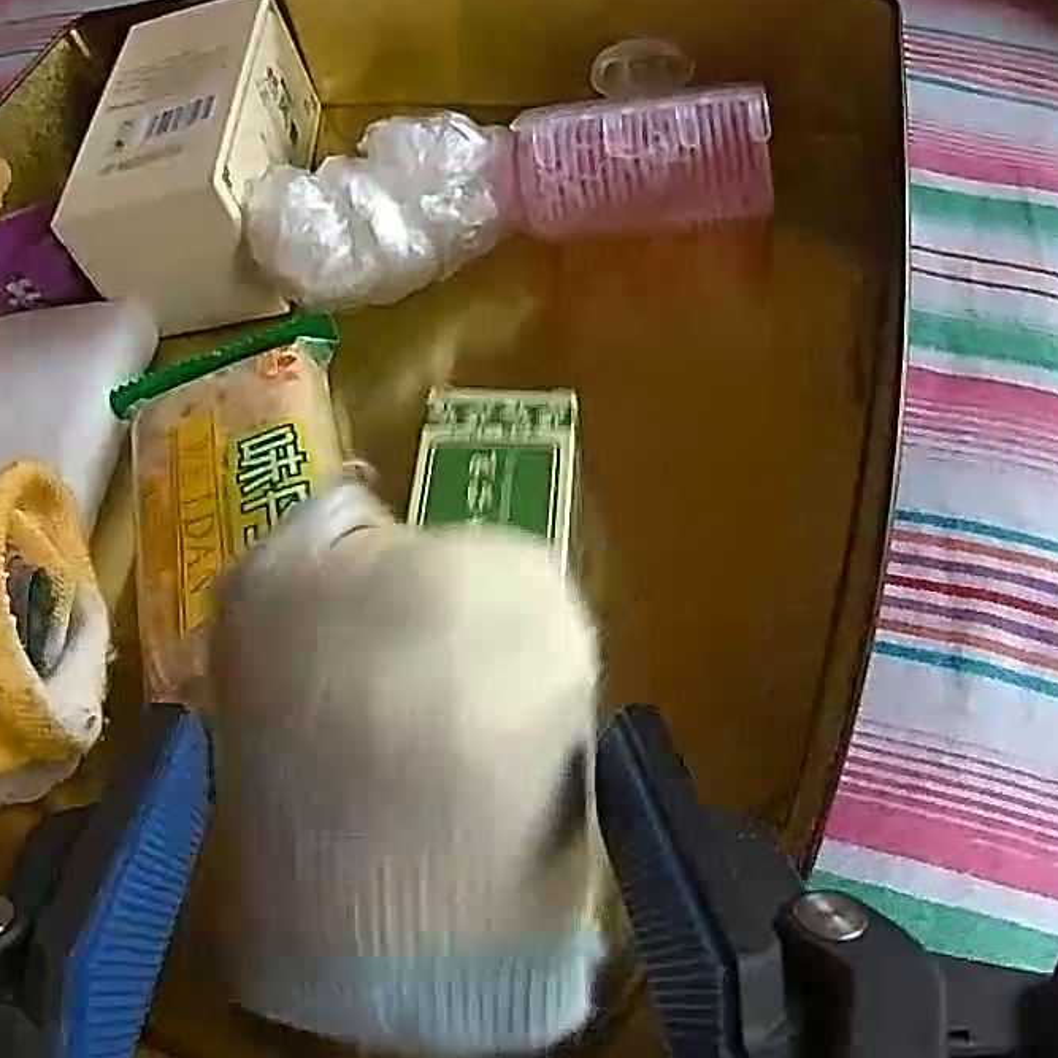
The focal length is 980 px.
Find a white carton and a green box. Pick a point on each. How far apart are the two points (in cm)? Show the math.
White carton: pixel (211, 99), depth ≈ 25.0 cm
Green box: pixel (494, 449), depth ≈ 18.7 cm
Gap across the image ≈ 11.9 cm
Depth gap = 25.0 − 18.7 = 6.3 cm
Straight-line distance = √(gap across the image² + depth gap²) = √(11.9² + 6.3²) = 13.5 cm
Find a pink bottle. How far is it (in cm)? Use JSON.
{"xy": [660, 162], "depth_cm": 21.5}
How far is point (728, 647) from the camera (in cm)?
18.6
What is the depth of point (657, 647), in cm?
19.0
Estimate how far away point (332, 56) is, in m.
0.296
